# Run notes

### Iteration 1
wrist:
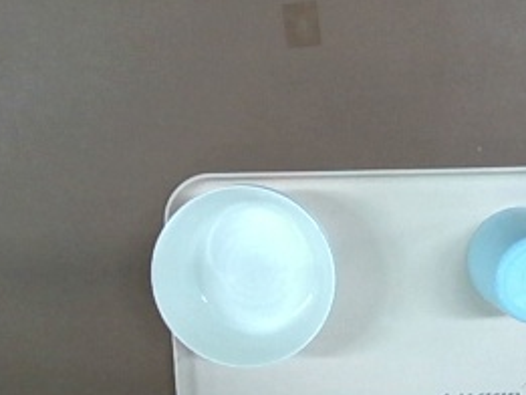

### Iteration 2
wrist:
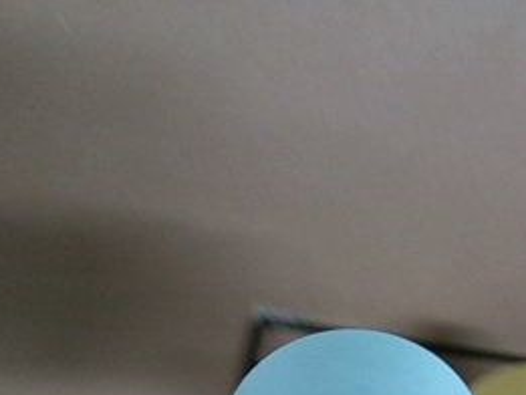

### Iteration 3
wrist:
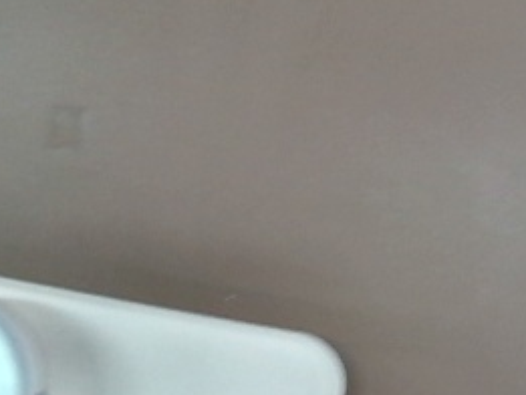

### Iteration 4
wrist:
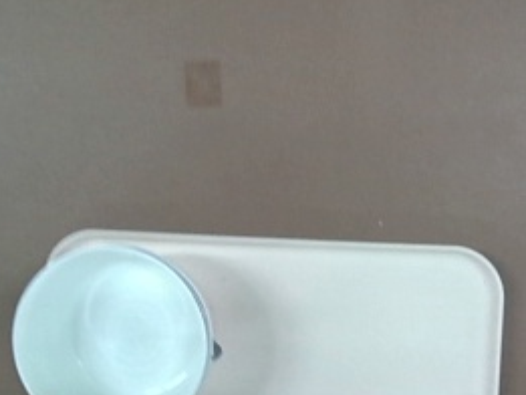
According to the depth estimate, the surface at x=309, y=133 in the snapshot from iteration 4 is 53.0 cm from the camera.
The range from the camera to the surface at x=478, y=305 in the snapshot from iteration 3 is 49.8 cm.
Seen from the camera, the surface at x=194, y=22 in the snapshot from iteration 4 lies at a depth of 54.3 cm.
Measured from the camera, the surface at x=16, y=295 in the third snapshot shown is 53.7 cm away.
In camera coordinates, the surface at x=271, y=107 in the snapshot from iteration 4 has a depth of 53.4 cm.
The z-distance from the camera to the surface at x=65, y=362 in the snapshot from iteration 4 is 52.3 cm.
